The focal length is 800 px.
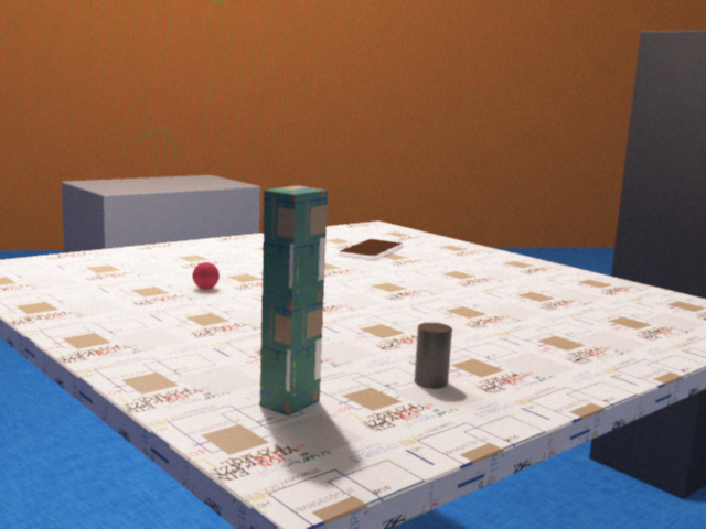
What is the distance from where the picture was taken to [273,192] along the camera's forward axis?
70.8 centimetres

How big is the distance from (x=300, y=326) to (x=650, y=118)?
147.5 centimetres

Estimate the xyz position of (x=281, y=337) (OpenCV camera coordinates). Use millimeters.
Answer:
(-65, 67, 729)

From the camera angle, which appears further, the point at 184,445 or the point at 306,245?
the point at 306,245

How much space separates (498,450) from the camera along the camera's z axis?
69.1cm

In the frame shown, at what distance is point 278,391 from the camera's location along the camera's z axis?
2.436 ft

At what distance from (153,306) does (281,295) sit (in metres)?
0.400

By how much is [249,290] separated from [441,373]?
0.431 meters

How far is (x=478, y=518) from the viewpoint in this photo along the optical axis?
184.7cm

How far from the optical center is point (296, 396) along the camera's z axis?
74.4 centimetres

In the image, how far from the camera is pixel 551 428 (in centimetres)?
74.1

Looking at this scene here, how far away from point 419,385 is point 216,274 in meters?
0.432

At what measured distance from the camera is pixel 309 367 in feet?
2.474

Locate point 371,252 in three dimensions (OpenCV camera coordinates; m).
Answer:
(0.032, -0.021, 1.425)

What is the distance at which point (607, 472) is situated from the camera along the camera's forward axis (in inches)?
82.64

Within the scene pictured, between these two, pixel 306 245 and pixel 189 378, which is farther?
pixel 189 378

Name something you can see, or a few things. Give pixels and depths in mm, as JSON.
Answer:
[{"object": "box", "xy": [292, 298], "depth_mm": 716}, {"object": "ball", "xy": [205, 276], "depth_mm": 1142}, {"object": "phone", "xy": [371, 249], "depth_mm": 1453}, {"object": "cylinder", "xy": [432, 355], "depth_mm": 815}]
